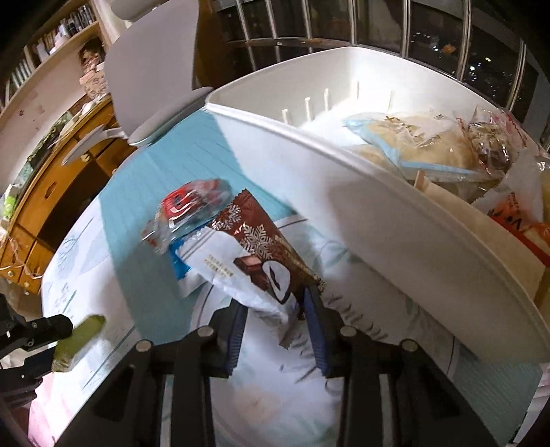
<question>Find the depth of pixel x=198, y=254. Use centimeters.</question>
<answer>8.7 cm</answer>
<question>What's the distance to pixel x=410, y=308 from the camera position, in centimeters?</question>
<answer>12.3 cm</answer>
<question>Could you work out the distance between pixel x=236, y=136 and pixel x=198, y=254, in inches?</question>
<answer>3.9 in</answer>
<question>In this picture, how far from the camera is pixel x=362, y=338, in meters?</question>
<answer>0.071 m</answer>
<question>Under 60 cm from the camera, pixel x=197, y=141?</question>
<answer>yes</answer>
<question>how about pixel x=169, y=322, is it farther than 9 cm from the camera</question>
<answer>yes</answer>
